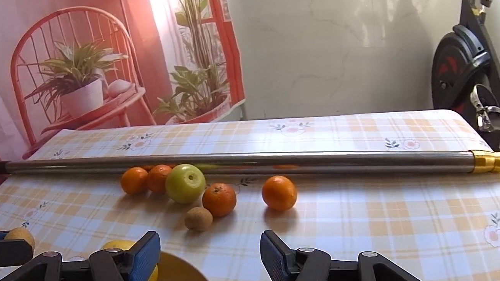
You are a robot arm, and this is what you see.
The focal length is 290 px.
1. Drawing a vertical line through the orange at (x=280, y=194), how many of the small brown round fruit at (x=199, y=218) and the orange at (x=280, y=194) lie strictly to its right in the picture: one or none?
none
2. If someone pokes the right side of the orange at (x=280, y=194) from the camera's perspective, does it slide farther or closer with respect to the green apple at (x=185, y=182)?
closer
